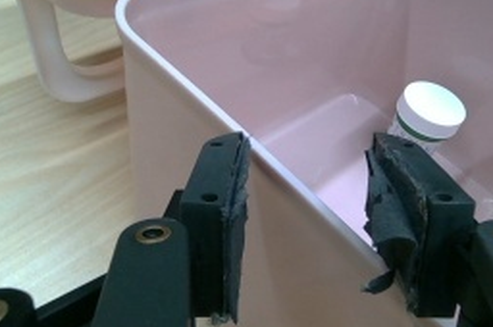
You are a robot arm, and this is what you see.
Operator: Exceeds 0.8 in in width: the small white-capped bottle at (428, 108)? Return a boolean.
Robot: true
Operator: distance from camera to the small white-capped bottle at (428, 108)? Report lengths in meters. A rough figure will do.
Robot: I'd say 0.25 m.
